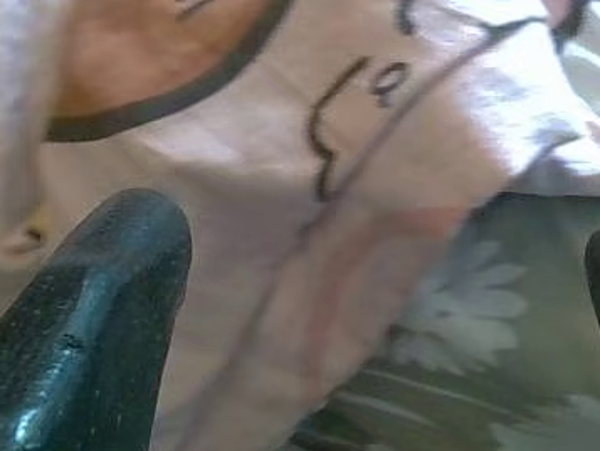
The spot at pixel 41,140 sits 12 inches from the camera.
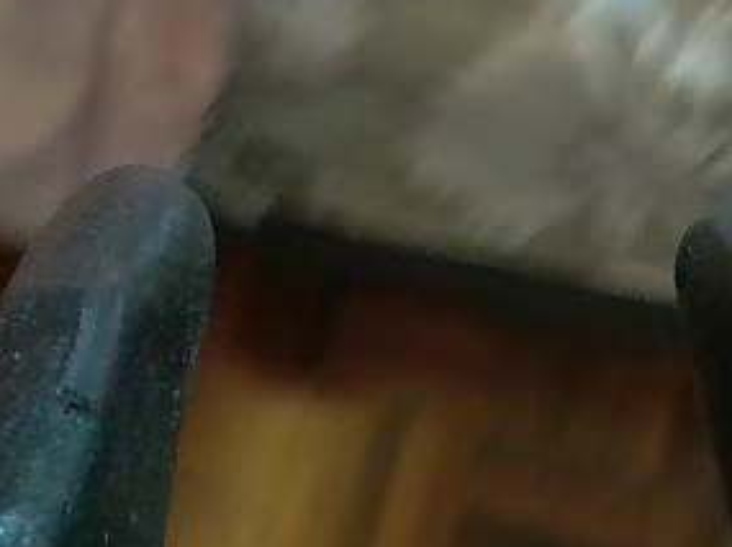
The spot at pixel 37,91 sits 18 inches from the camera.
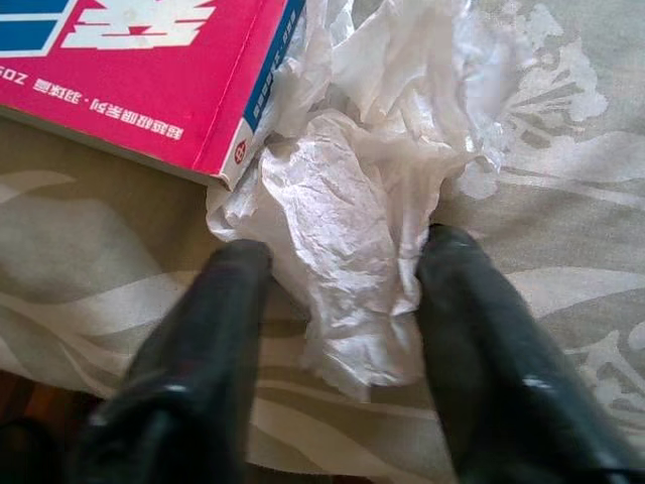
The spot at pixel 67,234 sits 4 inches from the camera.
